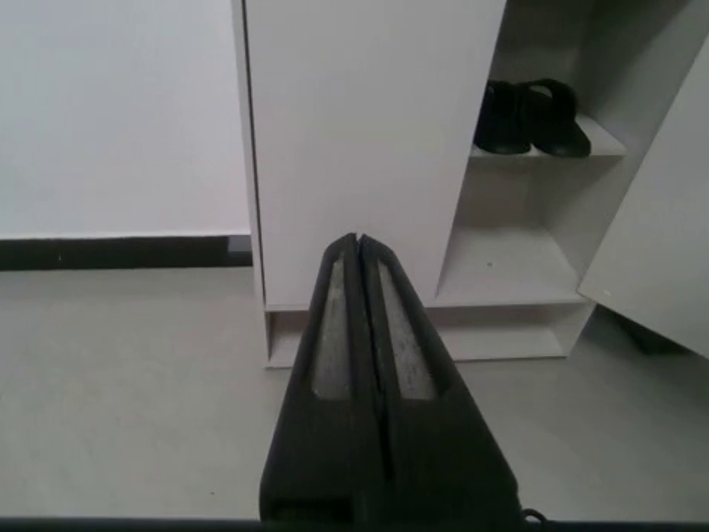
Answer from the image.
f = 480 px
What is the depth value of the surface at <501, 64> (inches)? Spell it out.

Thirty-two inches

What distance is there between the surface at <99, 253> and the surface at <359, 71> (inches)? Spell it out.

Twenty-eight inches

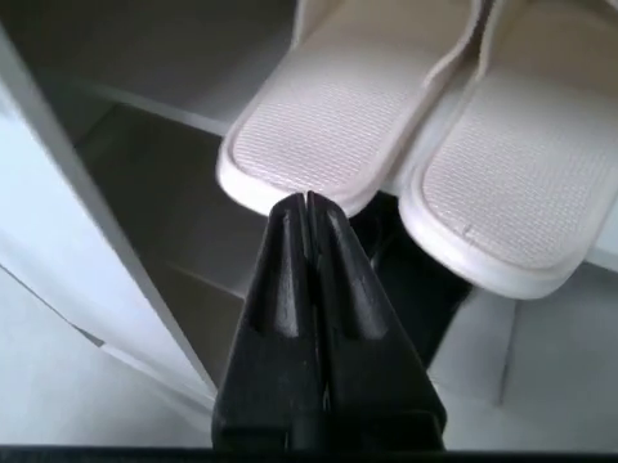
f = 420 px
What is the depth value of the surface at <120, 383> (inches)? Spell it out.

Twenty-nine inches

What distance is there between the surface at <61, 363> and the surface at <50, 318> (inches)? Spell it out.

Four inches

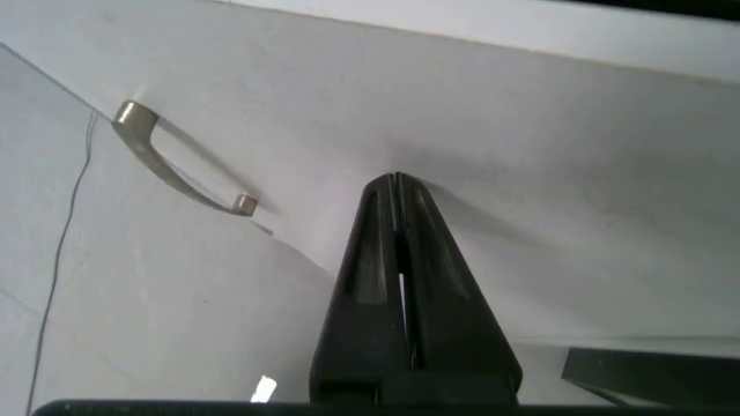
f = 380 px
What is the depth value of the surface at <97, 311> (inches)? Spell it out.

Forty inches

What distance is there between the surface at <97, 311> and the surface at <28, 220> (inches)? Spell it out.

Sixteen inches

